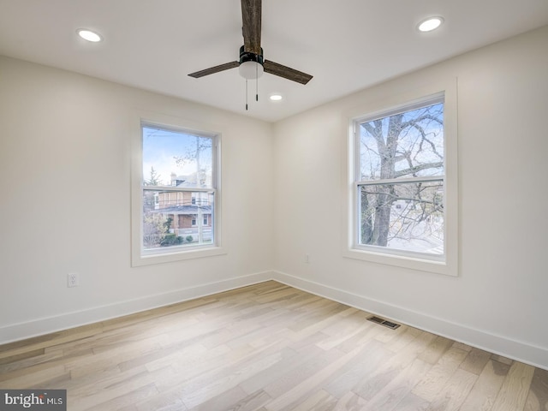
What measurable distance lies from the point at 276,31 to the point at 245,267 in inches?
121

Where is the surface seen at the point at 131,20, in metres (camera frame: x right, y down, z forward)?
(-1.04, -1.35, 1.97)

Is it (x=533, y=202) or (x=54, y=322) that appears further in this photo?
(x=54, y=322)

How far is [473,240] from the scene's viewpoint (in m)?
2.38

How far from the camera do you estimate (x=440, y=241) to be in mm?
2672

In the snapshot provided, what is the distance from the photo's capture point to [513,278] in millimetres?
2178

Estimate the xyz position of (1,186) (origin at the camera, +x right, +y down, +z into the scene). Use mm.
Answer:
(-2420, -171, 2406)

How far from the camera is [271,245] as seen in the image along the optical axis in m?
4.44

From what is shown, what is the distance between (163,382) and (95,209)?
6.22ft

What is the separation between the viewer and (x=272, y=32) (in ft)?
6.98

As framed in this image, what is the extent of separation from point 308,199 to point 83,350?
2.95 meters

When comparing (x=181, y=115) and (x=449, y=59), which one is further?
(x=181, y=115)

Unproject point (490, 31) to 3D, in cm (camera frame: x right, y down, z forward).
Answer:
(167, -135, 210)

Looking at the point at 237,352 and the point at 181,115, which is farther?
the point at 181,115

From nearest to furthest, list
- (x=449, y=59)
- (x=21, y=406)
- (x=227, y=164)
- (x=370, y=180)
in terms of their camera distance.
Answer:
(x=21, y=406) < (x=449, y=59) < (x=370, y=180) < (x=227, y=164)

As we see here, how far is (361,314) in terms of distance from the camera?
9.94ft

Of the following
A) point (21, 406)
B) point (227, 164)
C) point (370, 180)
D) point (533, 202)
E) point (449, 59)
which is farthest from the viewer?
point (227, 164)

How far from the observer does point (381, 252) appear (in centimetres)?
314

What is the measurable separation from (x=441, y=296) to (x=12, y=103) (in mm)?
4339

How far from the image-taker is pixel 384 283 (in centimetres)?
301

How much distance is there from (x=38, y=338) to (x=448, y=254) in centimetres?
387

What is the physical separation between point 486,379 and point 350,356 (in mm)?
926

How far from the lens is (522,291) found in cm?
214
